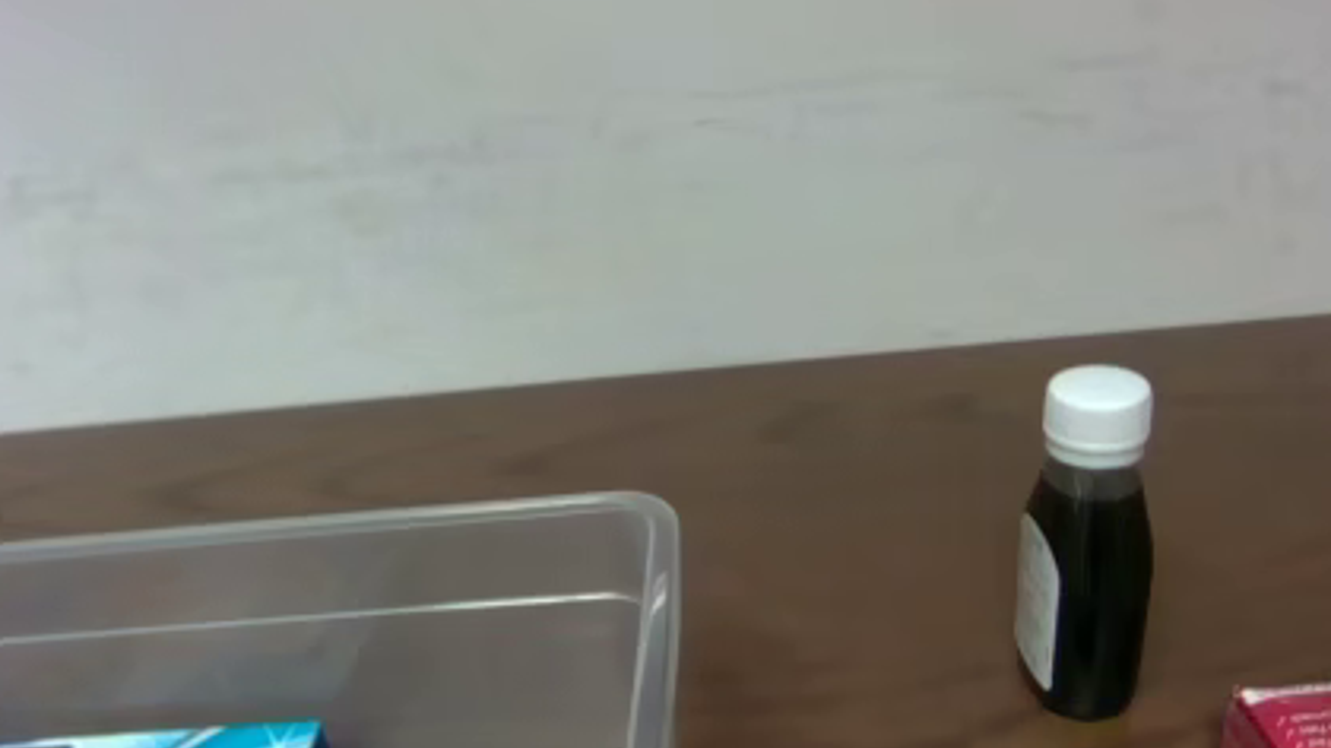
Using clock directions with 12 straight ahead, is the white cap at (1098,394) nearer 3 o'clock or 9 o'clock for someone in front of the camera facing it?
9 o'clock
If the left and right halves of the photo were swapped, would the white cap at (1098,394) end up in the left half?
yes
